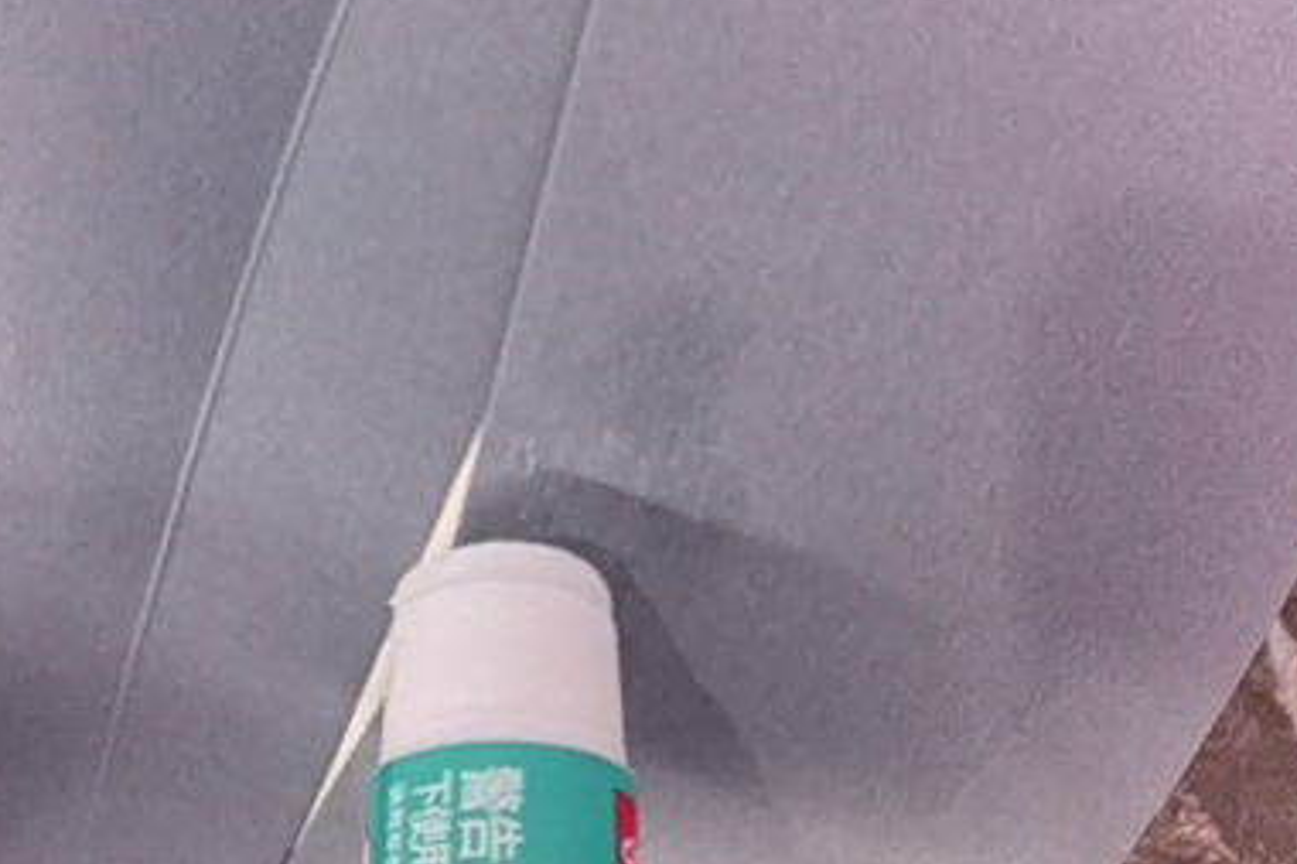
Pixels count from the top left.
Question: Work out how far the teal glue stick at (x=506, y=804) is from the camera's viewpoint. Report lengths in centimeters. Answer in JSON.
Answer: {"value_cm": 8.6}

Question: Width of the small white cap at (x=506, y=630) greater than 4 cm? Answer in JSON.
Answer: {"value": false}

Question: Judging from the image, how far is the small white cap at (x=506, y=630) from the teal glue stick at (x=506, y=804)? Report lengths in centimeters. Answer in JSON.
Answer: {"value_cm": 1.6}

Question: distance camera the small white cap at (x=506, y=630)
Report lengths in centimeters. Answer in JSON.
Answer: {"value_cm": 9.6}

